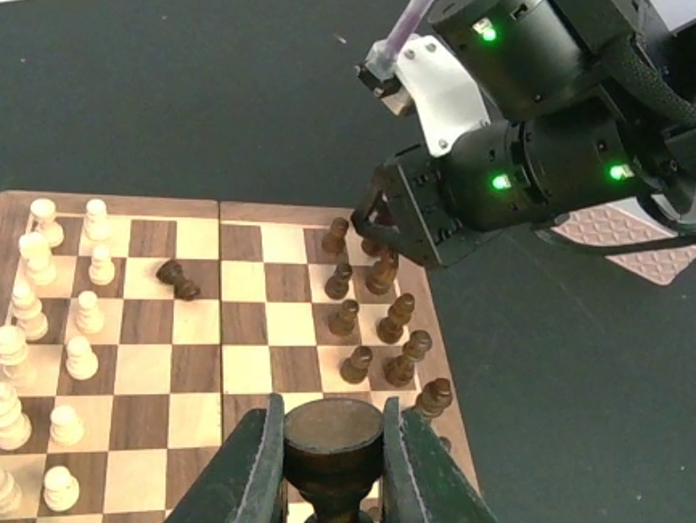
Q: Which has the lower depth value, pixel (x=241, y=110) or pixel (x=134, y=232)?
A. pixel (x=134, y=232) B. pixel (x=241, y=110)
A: A
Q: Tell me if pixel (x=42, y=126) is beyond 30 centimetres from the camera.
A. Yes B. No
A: A
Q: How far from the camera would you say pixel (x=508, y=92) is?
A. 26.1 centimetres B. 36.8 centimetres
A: A
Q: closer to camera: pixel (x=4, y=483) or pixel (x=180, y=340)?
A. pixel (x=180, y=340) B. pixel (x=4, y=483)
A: B
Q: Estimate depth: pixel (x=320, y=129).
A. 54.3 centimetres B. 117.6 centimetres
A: A
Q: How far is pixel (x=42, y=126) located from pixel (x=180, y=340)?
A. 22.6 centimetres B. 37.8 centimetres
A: A
